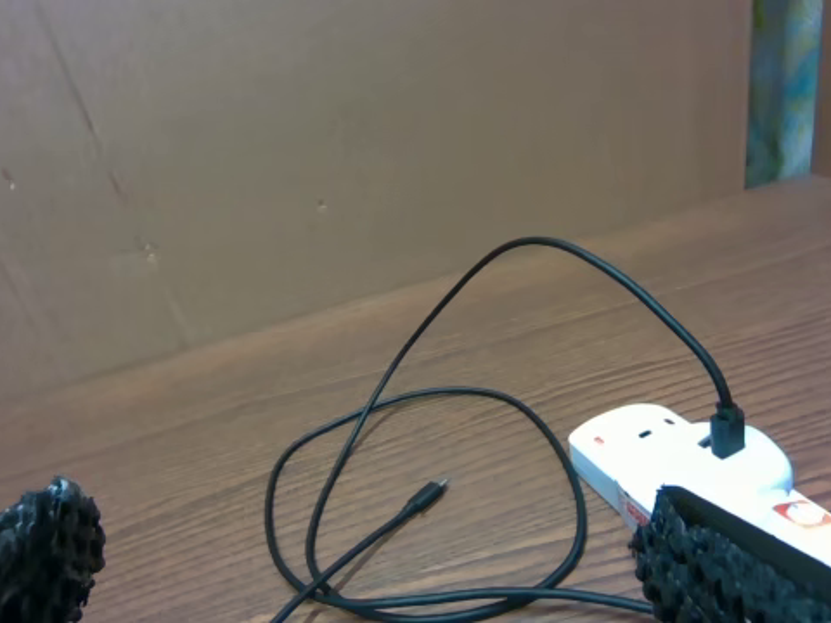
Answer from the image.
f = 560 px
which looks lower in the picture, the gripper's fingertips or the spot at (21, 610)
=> the spot at (21, 610)
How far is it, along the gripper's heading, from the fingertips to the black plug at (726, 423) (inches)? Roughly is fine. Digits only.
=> 6
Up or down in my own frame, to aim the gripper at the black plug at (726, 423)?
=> down
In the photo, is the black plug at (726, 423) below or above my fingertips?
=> above
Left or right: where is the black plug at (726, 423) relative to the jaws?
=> right
